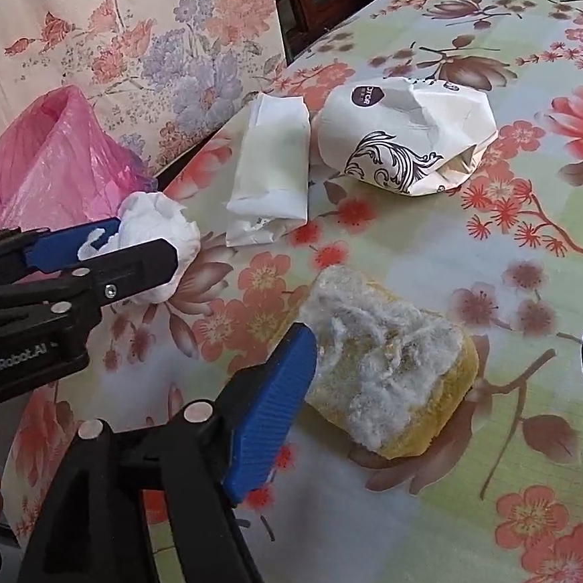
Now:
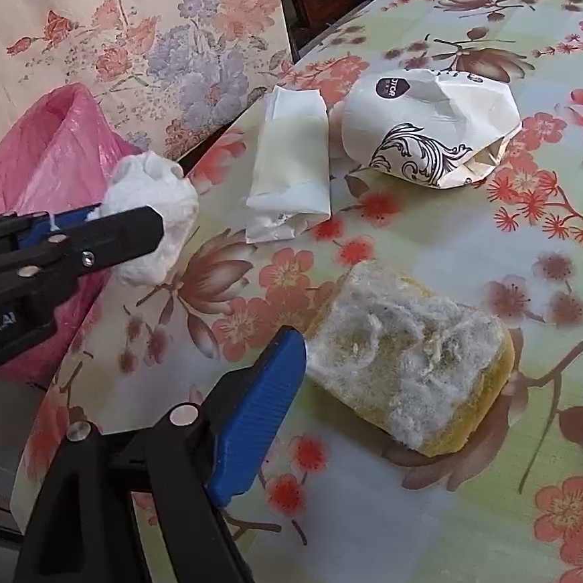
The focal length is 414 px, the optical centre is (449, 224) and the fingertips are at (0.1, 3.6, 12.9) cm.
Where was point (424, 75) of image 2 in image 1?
[399, 84]
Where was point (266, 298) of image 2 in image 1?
[243, 300]
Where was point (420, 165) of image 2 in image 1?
[391, 172]
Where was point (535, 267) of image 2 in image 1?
[504, 275]
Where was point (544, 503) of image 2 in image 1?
[506, 510]
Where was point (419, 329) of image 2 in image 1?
[381, 334]
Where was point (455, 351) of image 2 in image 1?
[415, 356]
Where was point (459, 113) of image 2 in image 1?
[431, 121]
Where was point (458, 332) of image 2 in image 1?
[418, 338]
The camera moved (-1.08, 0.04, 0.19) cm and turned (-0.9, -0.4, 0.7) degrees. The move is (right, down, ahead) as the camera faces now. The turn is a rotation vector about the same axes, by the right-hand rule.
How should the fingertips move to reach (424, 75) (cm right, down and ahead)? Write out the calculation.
In image 1: (399, 84)
Lens distortion: small
With the camera's turn undone = (399, 84) rotated by (0.9, 0.4, -0.7) degrees = (400, 77)
Shift in x = 400 - 424 = -24 px
Pixels from centre = 400 - 449 = -49 px
Depth = (focal length × move right - pixels from centre × move ahead) / shift = (414 × (-1.08) - (-49) × 0.19) / (-24) = (-447.12 - (-9.31)) / (-24) = -437.81 / (-24) = 18.2 cm
Right of the camera ≈ -1.2 cm
Down from the camera ≈ -6.8 cm
From the fingertips = (right, down, depth) - fingertips = (-1.2, -6.8, 18.2) - (0.1, 3.6, 12.9) = (-1.3, -10.4, 5.3) cm
Between the fingers? no
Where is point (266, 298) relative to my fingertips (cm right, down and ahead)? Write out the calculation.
In image 1: (243, 300)
Lens distortion: too large to triangulate
Estimated depth ≈ 17.5 cm
Right of the camera ≈ -8.4 cm
Down from the camera ≈ 3.4 cm
From the fingertips = (right, down, depth) - fingertips = (-8.4, 3.4, 17.5) - (0.1, 3.6, 12.9) = (-8.5, -0.2, 4.6) cm
Between the fingers? no
